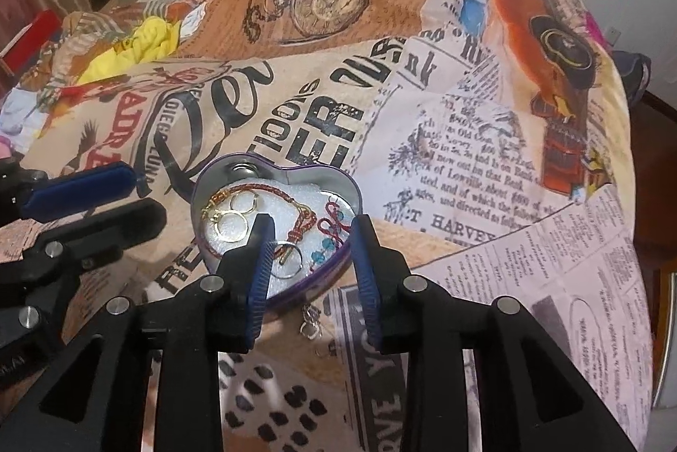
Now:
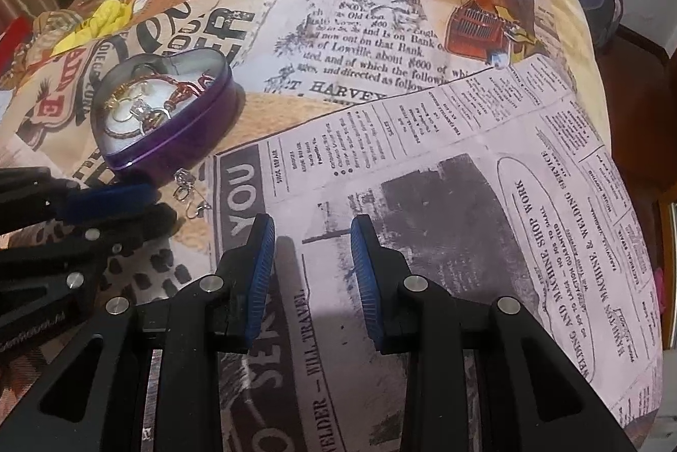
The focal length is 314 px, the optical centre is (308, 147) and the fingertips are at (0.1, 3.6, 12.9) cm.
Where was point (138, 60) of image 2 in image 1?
[238, 158]
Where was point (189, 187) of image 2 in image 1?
[316, 322]
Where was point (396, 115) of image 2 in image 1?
[503, 258]
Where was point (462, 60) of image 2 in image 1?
[552, 195]
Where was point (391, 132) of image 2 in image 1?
[500, 277]
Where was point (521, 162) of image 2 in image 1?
[586, 302]
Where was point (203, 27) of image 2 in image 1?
[304, 114]
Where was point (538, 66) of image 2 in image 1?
[605, 199]
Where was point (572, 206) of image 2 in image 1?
[612, 334]
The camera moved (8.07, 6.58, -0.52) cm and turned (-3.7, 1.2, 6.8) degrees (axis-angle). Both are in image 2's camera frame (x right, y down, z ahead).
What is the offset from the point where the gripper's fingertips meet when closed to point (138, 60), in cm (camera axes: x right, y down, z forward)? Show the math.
In image 1: (238, 158)
Lens distortion: too large to triangulate
Estimated depth ≈ 20.7 cm
Right of the camera ≈ -12.9 cm
Down from the camera ≈ -6.6 cm
Offset = (right, down, depth) − fingertips = (-12.9, -6.6, 20.7) − (0.1, 3.6, 12.9) = (-13.0, -10.2, 7.8) cm
If I closed now, would that point be between the fingertips? no
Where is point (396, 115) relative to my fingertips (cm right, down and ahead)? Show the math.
In image 1: (503, 258)
Lens distortion: too large to triangulate
Estimated depth ≈ 18.0 cm
Right of the camera ≈ 5.2 cm
Down from the camera ≈ -1.9 cm
Offset = (right, down, depth) − fingertips = (5.2, -1.9, 18.0) − (0.1, 3.6, 12.9) = (5.1, -5.5, 5.1) cm
If I closed now, would that point be between the fingertips? no
